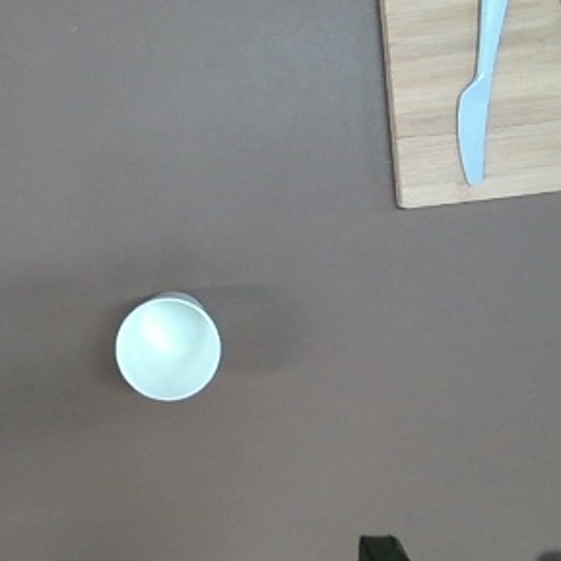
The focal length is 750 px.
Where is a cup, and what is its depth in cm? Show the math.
Pixel: (167, 350)
Opposite edges: (139, 305), (197, 392)
Span in pixels = sqrt((197 - 139)**2 + (392 - 305)**2) = 105 px
True span ~ 7.7 cm
Distance = focal length * true span / span in pixels = 750 * 7.7 / 105 = 55.0 cm
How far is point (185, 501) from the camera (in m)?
0.65
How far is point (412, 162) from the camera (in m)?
0.58
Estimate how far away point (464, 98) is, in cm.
57.3
